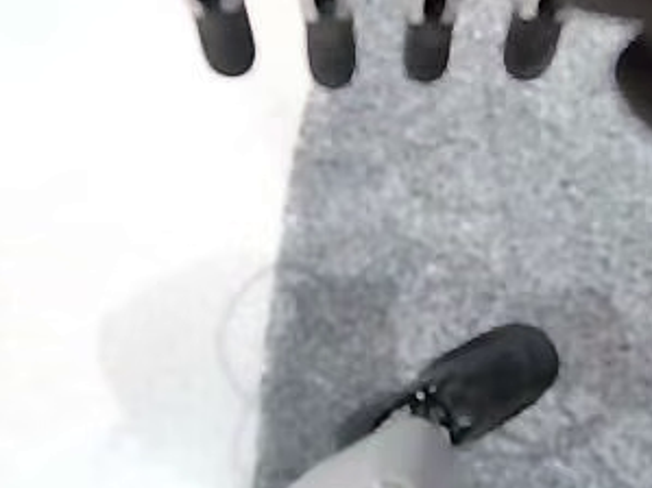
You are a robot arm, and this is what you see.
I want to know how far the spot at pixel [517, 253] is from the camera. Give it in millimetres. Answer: Approx. 584 mm.
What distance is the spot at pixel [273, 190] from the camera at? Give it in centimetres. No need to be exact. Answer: Approx. 64 cm.
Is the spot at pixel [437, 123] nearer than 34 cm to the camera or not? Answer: No.
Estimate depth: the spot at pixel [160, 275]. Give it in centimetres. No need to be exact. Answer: Approx. 64 cm.
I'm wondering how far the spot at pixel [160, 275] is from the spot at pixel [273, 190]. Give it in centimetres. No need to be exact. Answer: Approx. 13 cm.
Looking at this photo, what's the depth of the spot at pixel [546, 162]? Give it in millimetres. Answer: Approx. 595 mm.
